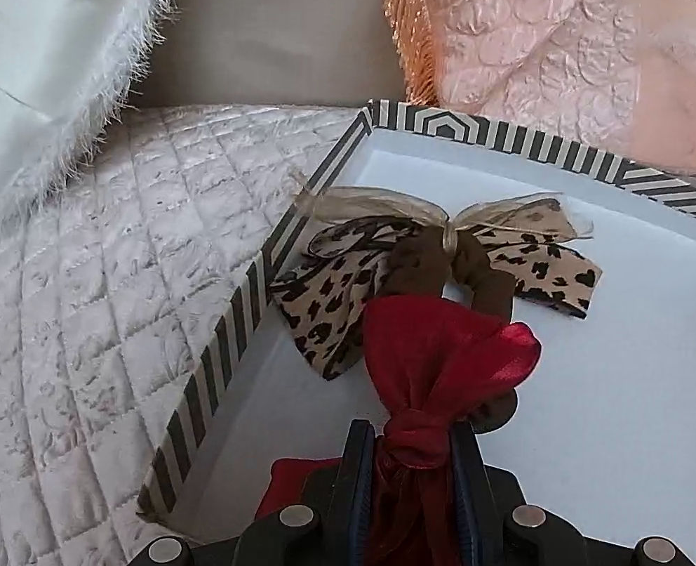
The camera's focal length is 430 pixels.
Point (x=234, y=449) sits 14.2 cm from the camera.
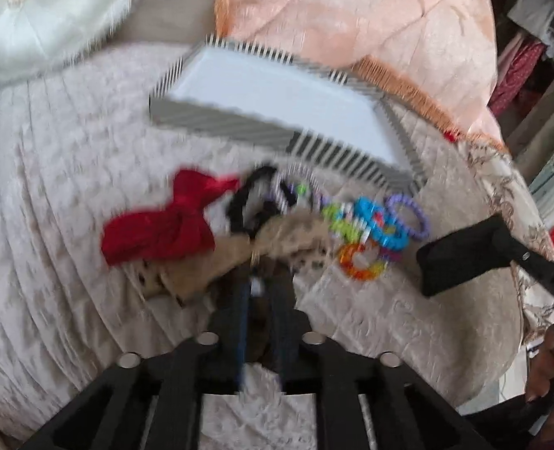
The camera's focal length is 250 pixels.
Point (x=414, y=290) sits 21.8 cm from the camera.
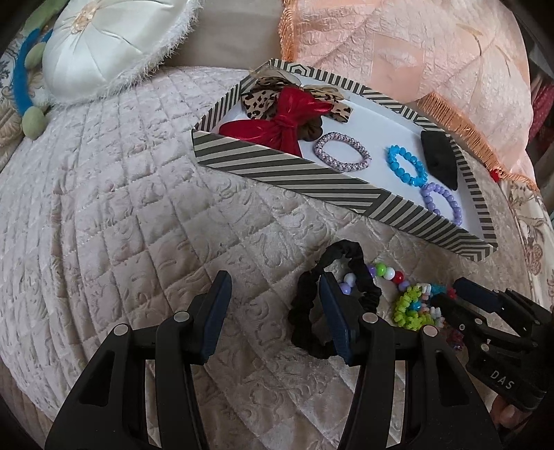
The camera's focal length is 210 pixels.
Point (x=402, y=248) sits 16.0 cm from the camera.
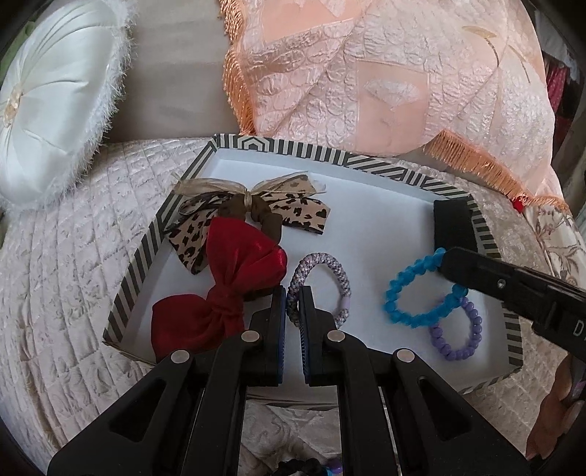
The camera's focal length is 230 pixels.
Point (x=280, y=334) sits 8.2 cm from the camera.
